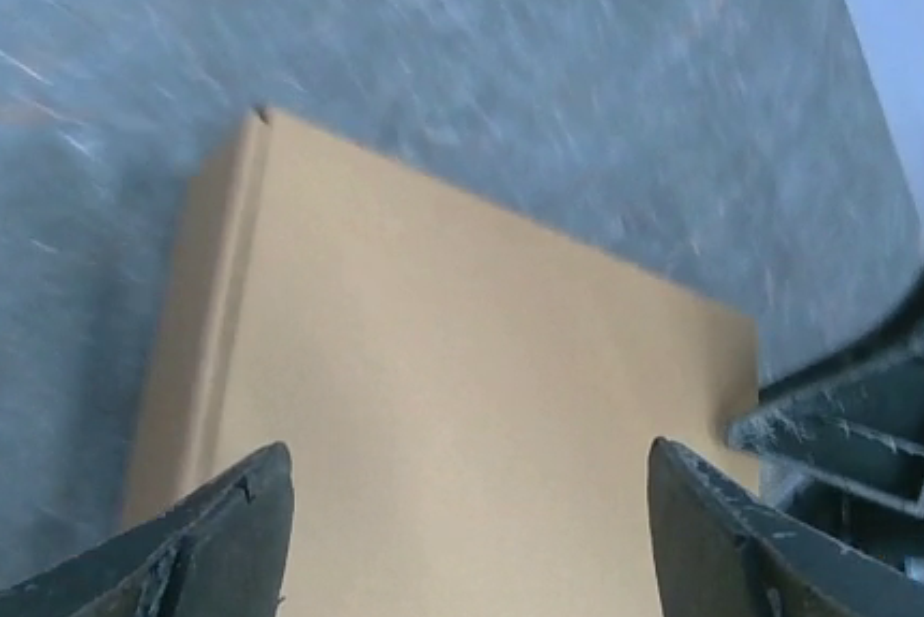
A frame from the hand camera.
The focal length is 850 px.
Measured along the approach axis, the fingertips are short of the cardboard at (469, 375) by 9.7 cm.
